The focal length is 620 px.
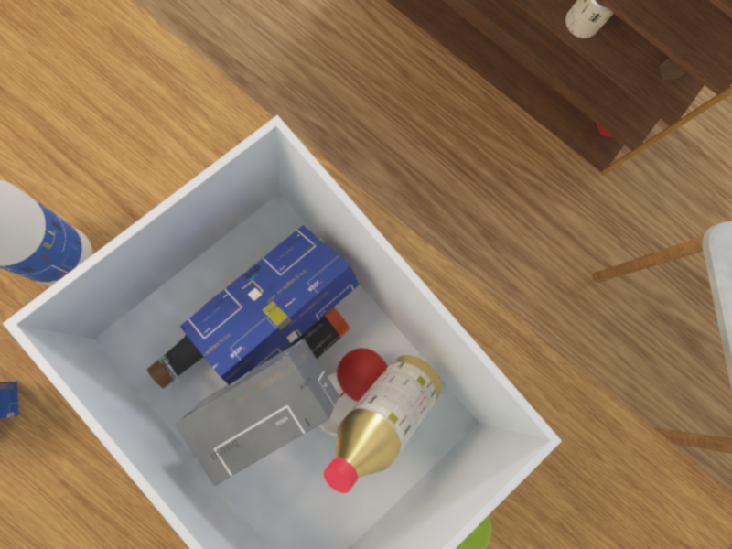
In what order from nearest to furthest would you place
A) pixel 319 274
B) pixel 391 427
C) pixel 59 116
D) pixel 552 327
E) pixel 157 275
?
pixel 391 427 < pixel 319 274 < pixel 157 275 < pixel 59 116 < pixel 552 327

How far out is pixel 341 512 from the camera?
74.2 cm

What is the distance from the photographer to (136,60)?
0.803 metres

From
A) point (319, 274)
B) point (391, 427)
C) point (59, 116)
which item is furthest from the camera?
point (59, 116)

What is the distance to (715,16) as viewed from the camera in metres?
1.202

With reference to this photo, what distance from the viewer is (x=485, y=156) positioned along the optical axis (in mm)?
1601

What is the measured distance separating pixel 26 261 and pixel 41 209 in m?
0.053

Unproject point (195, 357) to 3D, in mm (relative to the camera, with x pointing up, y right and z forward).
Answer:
(-95, -195, 711)

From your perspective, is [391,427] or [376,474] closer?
[391,427]

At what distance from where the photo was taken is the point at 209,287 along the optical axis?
76.5cm

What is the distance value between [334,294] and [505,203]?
1.026 m

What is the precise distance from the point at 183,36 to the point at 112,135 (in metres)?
0.889

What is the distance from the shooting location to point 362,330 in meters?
0.780

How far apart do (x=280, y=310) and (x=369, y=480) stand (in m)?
0.257

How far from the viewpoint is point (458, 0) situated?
58.27 inches

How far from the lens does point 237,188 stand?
654 mm

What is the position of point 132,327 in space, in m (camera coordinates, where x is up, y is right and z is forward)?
(-0.063, -0.281, 0.747)

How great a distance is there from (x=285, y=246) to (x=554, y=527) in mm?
480

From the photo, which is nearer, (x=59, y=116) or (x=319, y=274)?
(x=319, y=274)

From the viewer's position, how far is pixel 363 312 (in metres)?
0.784

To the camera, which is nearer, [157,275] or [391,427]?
[391,427]

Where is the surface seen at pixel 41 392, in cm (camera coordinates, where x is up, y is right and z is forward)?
(-13.7, -37.9, 72.6)

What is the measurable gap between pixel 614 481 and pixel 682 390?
91.1 cm
